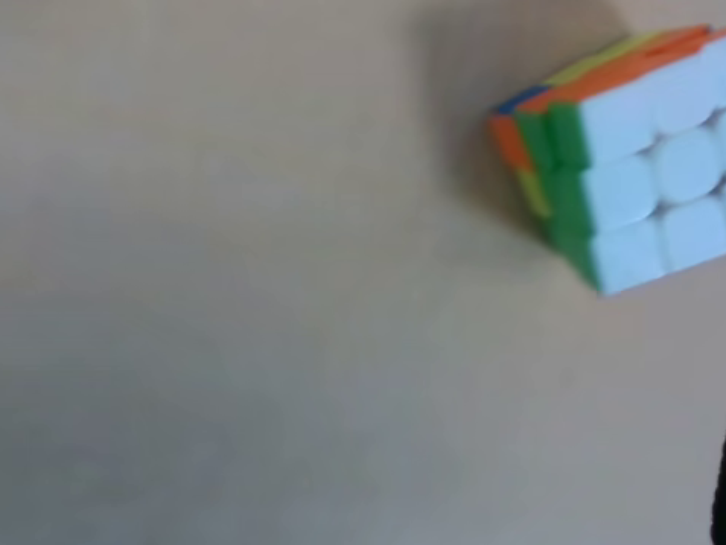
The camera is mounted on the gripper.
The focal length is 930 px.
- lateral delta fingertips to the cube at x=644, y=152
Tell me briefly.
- 85 millimeters to the right or so.
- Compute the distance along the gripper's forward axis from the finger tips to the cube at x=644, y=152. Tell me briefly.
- Still 135 millimeters.
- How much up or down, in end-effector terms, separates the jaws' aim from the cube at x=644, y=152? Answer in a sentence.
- Moving 4 millimeters up aligns it.
